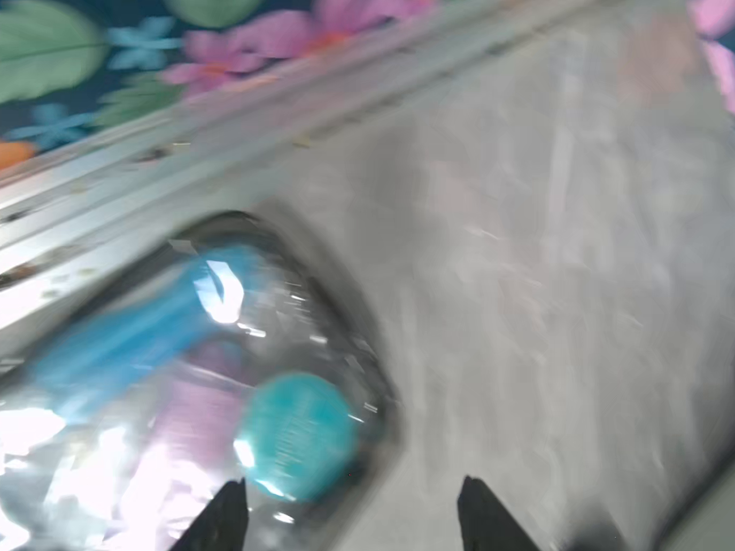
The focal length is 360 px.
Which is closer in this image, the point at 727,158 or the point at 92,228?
the point at 92,228

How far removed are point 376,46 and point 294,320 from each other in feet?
0.67

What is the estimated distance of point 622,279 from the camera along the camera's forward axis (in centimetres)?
30.4

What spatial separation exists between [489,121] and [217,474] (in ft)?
0.91

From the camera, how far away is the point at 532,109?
0.944 feet

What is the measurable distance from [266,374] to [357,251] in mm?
86

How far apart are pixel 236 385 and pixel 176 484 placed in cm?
5.3

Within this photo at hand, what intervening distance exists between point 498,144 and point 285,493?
10.03 inches

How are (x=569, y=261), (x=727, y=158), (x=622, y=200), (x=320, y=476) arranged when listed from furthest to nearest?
1. (x=727, y=158)
2. (x=622, y=200)
3. (x=569, y=261)
4. (x=320, y=476)

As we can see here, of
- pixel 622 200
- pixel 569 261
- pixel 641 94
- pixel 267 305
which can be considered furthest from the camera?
pixel 641 94

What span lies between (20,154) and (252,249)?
0.14 m

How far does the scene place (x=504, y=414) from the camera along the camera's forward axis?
24.9cm

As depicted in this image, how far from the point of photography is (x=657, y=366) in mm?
309

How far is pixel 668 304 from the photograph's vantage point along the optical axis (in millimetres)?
322

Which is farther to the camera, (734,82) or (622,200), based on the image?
(734,82)

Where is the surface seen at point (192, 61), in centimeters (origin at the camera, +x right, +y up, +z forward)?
(-10.4, 11.9, 21.7)

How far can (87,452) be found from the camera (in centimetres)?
16.2

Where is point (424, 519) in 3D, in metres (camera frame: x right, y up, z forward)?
(0.036, -0.145, 0.220)

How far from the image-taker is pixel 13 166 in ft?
0.63

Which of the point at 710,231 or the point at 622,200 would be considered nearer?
the point at 622,200

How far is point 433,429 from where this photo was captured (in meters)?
0.23

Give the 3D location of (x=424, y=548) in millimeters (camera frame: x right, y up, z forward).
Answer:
(36, -161, 218)

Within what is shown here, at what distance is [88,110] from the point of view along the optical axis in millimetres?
200
